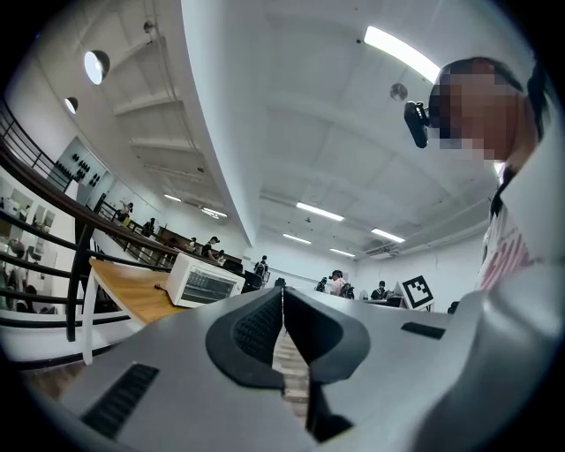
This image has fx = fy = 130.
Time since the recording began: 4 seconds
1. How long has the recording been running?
It has been running for 4 seconds.
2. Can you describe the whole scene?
A fisheye view shows a large white room with long ceiling lights and several people in the background. A gripper with dark jaws is at the bottom, and a person with a blurred face is close by on the right. On the left, a white appliance sits near a wooden surface beside a dark curved railing.
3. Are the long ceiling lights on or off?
The long ceiling lights are on.
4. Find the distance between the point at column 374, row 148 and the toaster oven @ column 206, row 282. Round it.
I'd say 11 feet.
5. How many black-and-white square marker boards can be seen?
Just one
